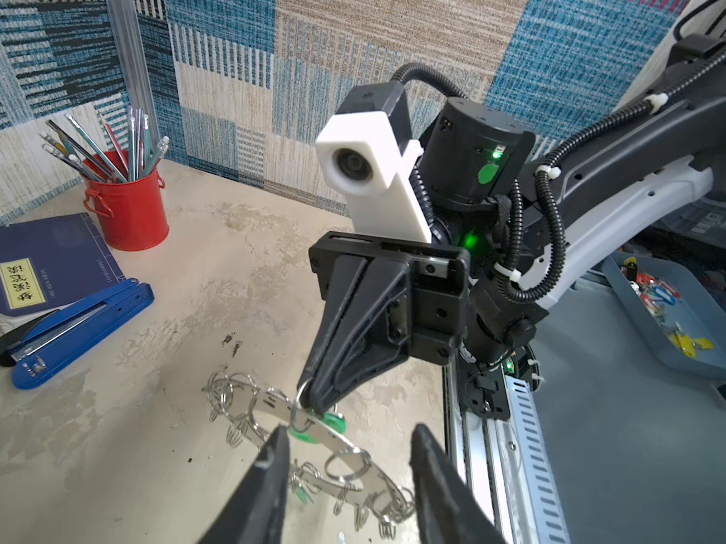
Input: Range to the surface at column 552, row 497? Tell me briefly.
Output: Looks like 38.7 centimeters.
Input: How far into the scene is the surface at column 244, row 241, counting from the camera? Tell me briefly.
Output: Depth: 55.2 centimeters.
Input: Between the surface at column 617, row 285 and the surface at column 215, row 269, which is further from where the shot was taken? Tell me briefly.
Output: The surface at column 617, row 285 is deeper.
